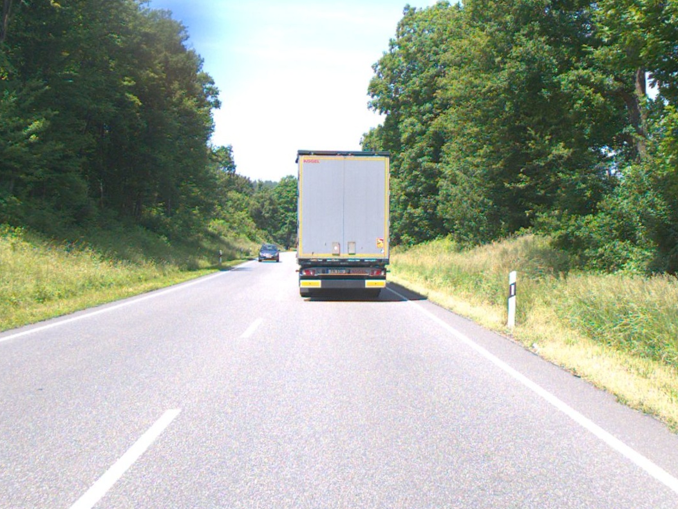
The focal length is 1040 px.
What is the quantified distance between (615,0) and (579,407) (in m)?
11.8

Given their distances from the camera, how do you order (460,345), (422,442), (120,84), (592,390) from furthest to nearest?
1. (120,84)
2. (460,345)
3. (592,390)
4. (422,442)

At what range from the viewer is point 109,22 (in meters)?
60.1

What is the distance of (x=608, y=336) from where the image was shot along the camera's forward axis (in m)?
17.4

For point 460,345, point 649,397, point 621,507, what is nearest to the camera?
point 621,507

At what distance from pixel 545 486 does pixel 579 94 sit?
73.0 ft

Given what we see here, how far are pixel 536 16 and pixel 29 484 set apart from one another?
79.7ft

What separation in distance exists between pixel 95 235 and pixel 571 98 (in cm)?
4019

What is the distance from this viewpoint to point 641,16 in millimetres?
18536

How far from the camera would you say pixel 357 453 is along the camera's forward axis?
775cm

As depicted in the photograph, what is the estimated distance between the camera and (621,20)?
20.4 m

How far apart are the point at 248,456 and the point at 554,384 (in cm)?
505

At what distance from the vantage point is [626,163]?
98.9 feet

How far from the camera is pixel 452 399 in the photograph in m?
10.5

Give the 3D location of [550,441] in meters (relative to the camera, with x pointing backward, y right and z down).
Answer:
(-8.26, 1.69, 1.42)

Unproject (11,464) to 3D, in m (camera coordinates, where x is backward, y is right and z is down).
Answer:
(-7.31, -2.28, 1.40)

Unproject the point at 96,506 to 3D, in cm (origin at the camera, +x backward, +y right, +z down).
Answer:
(-618, -143, 141)

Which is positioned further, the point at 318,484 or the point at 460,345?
the point at 460,345

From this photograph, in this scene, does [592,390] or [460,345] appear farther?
[460,345]

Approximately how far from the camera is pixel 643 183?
26.6 meters

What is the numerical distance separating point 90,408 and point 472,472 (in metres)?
4.25

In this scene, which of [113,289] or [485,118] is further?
[485,118]

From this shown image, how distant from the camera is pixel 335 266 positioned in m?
31.2
